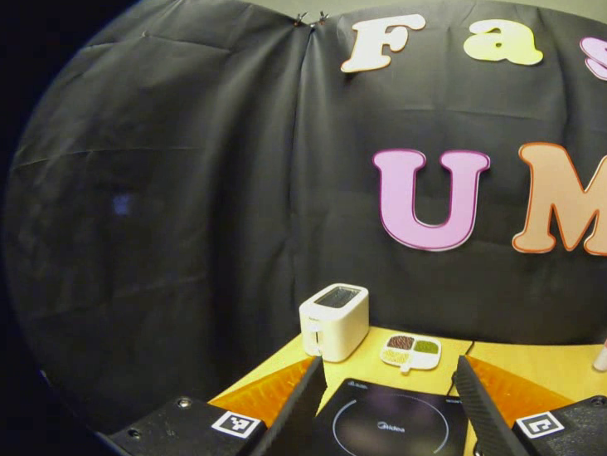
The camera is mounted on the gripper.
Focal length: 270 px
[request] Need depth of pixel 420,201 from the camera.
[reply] ~61.0 cm
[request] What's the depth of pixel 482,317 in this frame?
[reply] ~55.1 cm
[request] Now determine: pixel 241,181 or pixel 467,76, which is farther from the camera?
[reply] pixel 241,181
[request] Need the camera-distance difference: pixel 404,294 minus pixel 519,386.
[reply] ~60.2 cm
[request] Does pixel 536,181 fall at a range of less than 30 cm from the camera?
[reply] no
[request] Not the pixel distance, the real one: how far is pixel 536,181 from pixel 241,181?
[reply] ~77.7 cm
